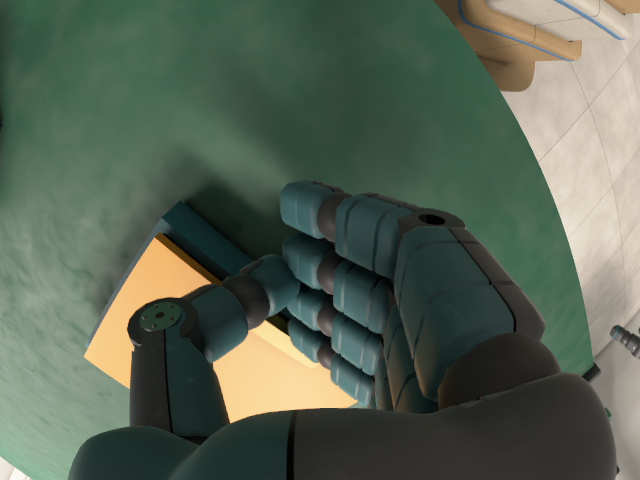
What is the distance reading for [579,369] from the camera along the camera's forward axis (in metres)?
0.373

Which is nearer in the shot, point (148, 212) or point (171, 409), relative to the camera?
point (171, 409)

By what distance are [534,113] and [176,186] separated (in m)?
1.263

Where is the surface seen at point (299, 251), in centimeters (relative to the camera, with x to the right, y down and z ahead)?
(-1.0, 0.6, 14.8)

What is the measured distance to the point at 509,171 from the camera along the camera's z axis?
210mm

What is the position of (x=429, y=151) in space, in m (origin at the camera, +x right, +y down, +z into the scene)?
(0.079, -0.064, 0.201)

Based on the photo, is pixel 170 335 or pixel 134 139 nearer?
pixel 170 335

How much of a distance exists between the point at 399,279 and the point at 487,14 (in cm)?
58.4

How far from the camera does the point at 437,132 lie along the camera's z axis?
0.195 meters

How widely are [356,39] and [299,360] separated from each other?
217 mm

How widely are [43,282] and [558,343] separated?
655 mm

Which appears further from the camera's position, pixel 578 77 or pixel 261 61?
pixel 578 77

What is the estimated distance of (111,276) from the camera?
0.749 ft

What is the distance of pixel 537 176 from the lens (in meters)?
0.212

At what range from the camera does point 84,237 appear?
8.28 inches

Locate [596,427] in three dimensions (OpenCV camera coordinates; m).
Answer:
(0.037, 0.025, 0.023)

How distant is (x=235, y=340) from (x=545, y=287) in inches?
12.69

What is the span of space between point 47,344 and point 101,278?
19.1cm

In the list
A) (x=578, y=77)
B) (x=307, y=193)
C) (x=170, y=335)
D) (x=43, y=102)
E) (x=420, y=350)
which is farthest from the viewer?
(x=578, y=77)

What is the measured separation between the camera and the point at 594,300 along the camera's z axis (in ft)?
4.604

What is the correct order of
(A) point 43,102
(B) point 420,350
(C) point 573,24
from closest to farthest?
(B) point 420,350, (A) point 43,102, (C) point 573,24

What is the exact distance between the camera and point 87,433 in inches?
14.67

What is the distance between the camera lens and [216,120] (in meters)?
0.183
